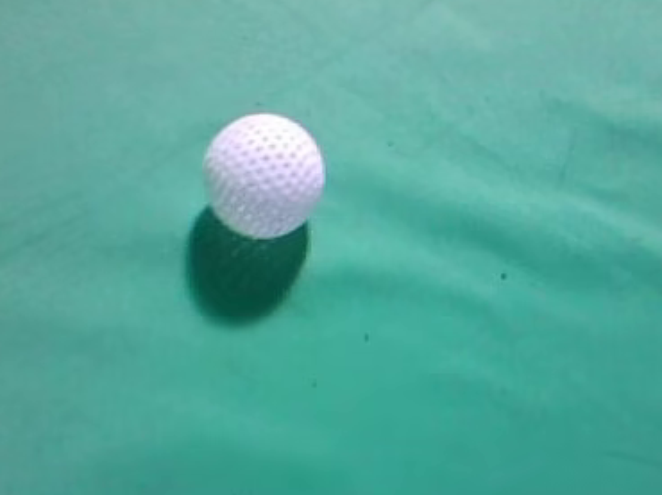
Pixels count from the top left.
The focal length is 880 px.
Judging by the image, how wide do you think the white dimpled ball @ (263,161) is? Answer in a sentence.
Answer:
A grasp on the white dimpled ball @ (263,161) requires a jaw opening of about 1.5 in.
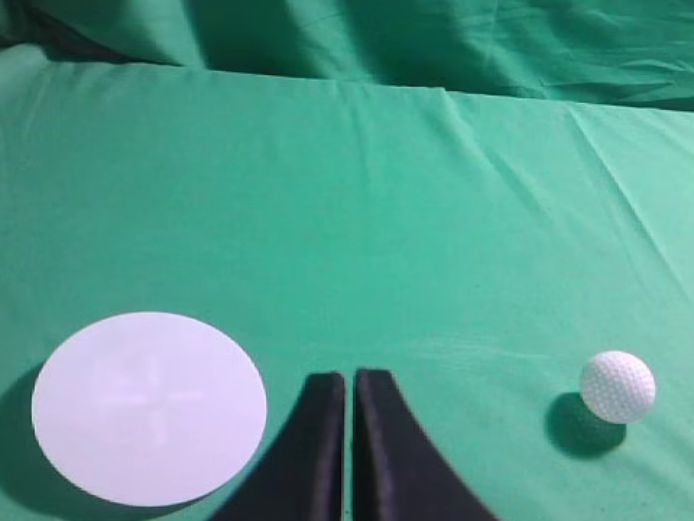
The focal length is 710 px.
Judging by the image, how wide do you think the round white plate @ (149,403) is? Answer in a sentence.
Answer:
A grasp on the round white plate @ (149,403) requires a jaw opening of about 4.5 in.
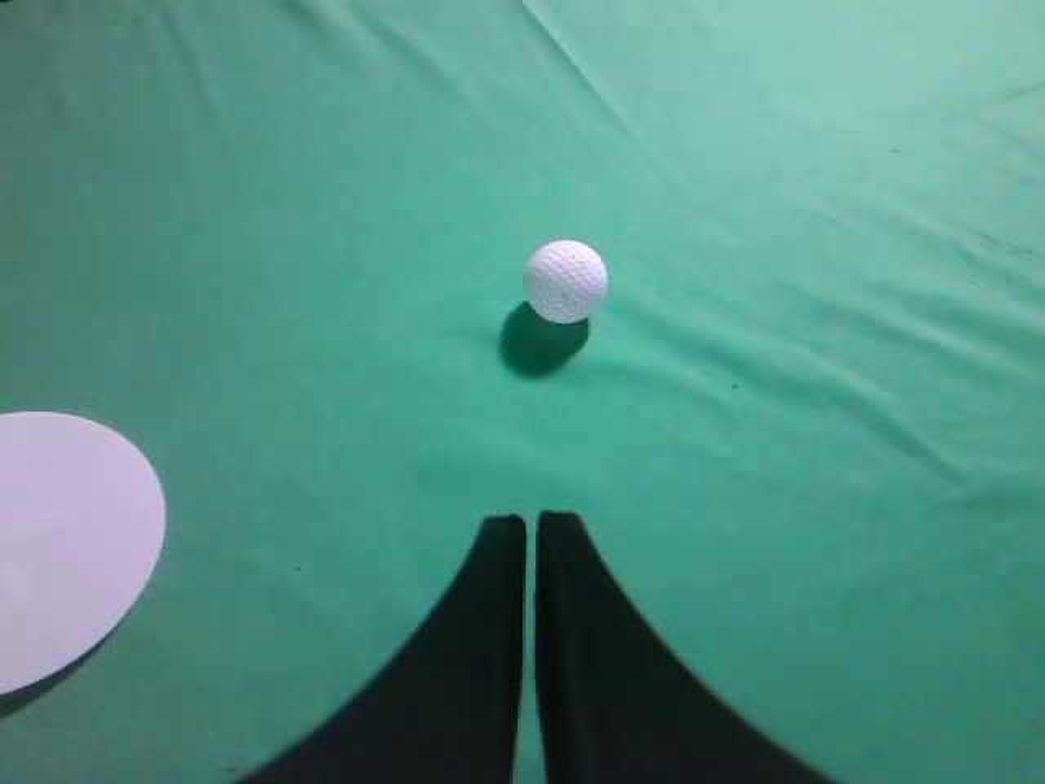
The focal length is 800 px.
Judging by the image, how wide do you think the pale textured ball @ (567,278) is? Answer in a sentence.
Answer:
A grasp on the pale textured ball @ (567,278) requires a jaw opening of about 1.5 in.
